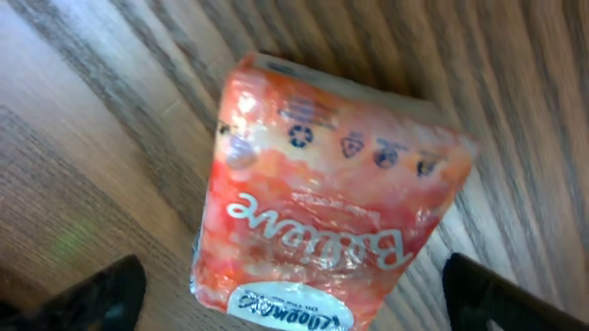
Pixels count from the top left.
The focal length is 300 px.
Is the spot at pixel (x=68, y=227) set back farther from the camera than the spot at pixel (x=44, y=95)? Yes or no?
Yes.
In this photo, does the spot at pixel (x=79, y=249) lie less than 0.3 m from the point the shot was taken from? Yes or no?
Yes.
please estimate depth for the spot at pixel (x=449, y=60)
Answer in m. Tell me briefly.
0.083 m.
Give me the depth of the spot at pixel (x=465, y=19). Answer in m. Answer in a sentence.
Its depth is about 0.078 m.
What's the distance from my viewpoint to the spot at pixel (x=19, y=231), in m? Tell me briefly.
Close to 0.113 m.
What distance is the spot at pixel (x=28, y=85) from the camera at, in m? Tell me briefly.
About 0.087 m.
